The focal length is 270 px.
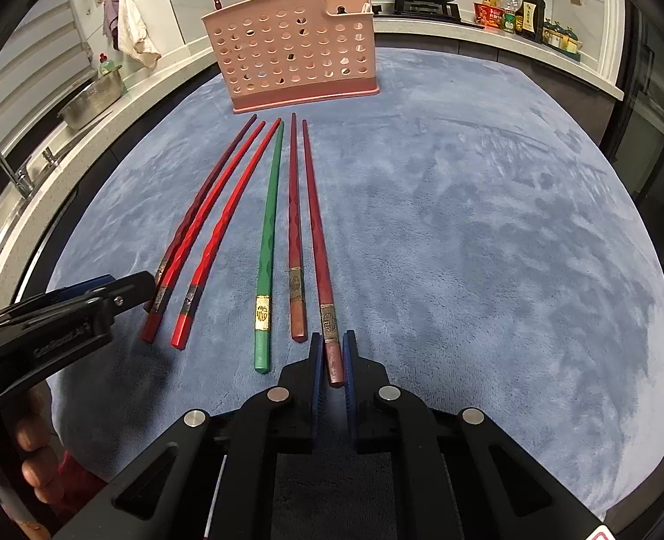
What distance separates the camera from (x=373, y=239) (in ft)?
0.515

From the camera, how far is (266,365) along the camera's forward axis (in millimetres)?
123

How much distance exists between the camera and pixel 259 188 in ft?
0.649

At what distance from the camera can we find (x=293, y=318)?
13.4cm

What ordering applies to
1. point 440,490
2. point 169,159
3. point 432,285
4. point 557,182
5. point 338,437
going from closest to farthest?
point 440,490 < point 338,437 < point 432,285 < point 557,182 < point 169,159

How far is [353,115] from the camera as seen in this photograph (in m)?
0.243

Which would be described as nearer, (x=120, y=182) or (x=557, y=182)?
(x=557, y=182)

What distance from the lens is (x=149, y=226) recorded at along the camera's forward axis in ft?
0.658

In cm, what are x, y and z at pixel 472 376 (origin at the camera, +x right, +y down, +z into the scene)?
(6.6, 5.0, 10.8)

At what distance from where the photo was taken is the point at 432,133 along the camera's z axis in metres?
0.211

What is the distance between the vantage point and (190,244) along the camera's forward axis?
0.176 metres

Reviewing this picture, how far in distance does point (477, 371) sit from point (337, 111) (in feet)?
0.881

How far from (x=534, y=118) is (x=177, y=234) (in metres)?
0.407

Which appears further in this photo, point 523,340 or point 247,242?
point 247,242

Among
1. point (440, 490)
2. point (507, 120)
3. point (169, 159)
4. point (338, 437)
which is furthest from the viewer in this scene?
point (169, 159)

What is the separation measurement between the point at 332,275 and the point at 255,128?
210 millimetres

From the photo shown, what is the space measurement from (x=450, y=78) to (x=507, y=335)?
37.0 cm

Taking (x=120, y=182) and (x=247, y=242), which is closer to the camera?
(x=247, y=242)

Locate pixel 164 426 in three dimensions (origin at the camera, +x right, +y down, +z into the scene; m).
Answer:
(-0.095, 0.087, 0.112)

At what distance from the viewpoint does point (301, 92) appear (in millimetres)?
269

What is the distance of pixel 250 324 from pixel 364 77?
0.946ft

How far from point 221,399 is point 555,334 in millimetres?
182

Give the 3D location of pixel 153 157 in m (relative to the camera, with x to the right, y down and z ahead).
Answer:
(-0.241, -0.153, 0.283)
